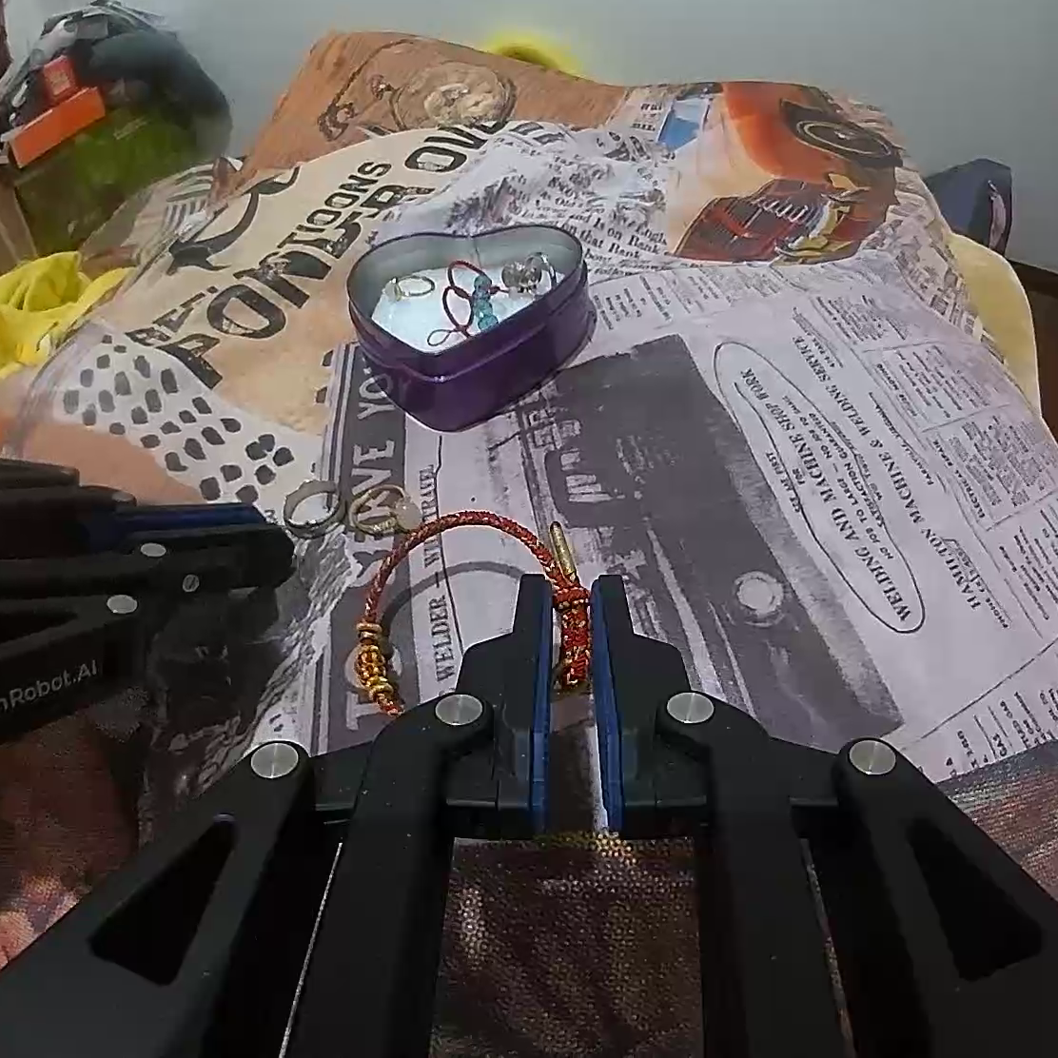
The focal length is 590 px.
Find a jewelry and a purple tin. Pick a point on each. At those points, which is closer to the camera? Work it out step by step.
Jewelry: at (570, 647), depth: about 12.4 cm
Purple tin: at (460, 385), depth: about 19.9 cm
Depths: 12.4 < 19.9
Closer to the camera: jewelry
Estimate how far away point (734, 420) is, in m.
0.196
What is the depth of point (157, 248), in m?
0.313
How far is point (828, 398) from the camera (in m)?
0.203
